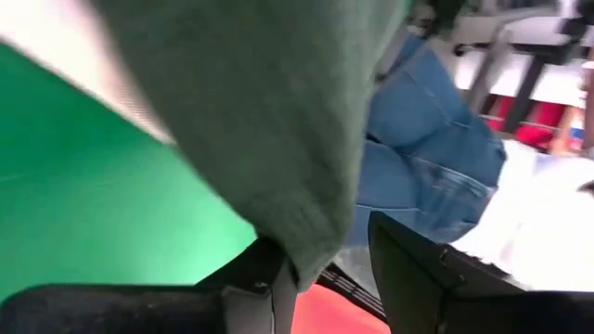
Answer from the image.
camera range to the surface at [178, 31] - 10 cm
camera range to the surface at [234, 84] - 10 cm
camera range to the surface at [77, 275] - 12 cm
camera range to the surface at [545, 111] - 204 cm
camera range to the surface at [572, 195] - 53 cm
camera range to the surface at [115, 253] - 13 cm
